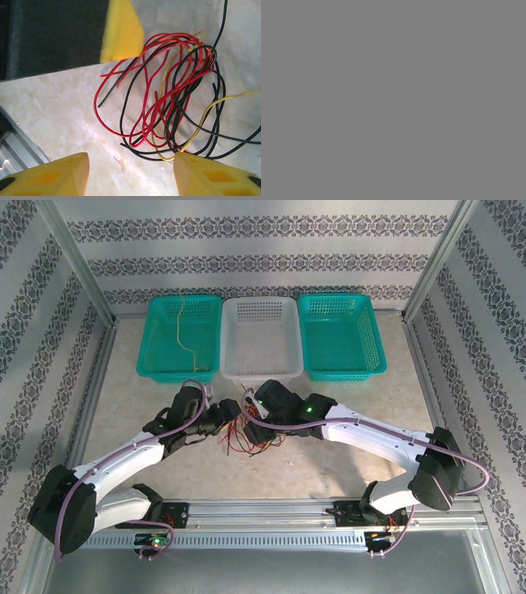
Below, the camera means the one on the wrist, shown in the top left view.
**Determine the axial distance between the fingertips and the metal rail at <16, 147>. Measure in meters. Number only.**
0.154

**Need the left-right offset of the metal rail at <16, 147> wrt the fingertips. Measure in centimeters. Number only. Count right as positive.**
-20.7

